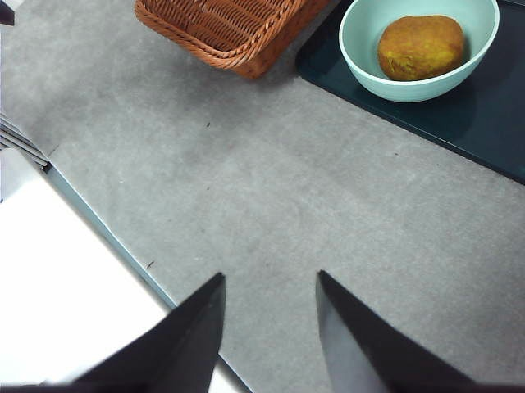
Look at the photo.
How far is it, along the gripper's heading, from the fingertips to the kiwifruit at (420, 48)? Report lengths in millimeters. Approx. 220 mm.
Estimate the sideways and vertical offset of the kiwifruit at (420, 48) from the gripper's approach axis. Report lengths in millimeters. Right 122 mm; up 74 mm.
